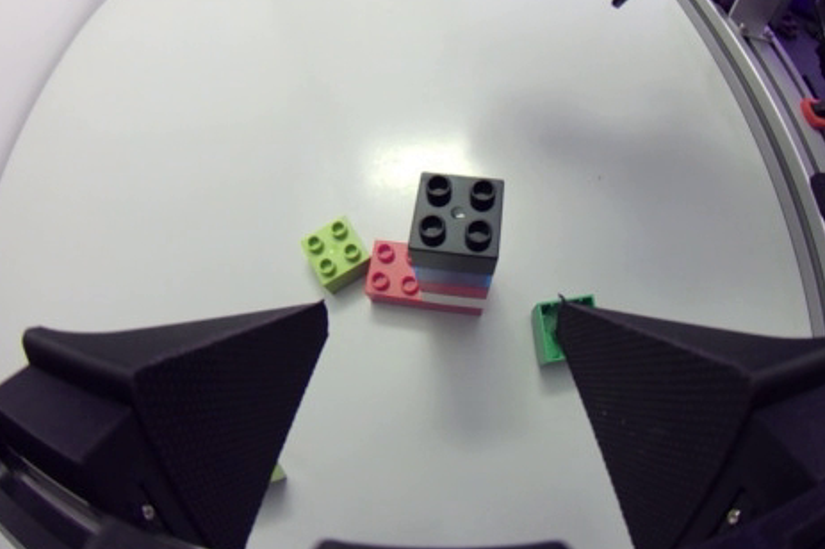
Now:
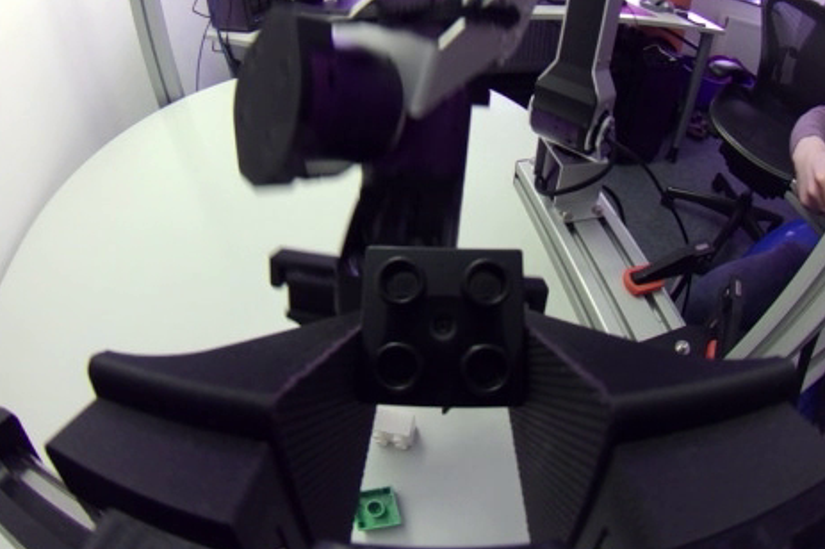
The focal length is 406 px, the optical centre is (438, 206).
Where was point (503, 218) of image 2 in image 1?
[661, 26]
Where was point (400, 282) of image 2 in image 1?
moved
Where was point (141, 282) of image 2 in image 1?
[219, 54]
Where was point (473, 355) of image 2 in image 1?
moved
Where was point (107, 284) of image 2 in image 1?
[172, 64]
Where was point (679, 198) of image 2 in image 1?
hidden
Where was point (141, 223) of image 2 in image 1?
out of view
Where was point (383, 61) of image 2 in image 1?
out of view
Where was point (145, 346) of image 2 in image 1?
[221, 124]
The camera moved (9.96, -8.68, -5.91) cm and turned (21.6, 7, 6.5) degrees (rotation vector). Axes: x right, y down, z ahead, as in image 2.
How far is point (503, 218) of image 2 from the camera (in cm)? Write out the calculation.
In image 1: (661, 26)
Lens distortion: too large to triangulate
Estimated depth: about 47.4 cm
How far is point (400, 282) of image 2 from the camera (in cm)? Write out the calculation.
In image 1: it moved, so can't triangulate
Estimated depth: about 8.6 cm
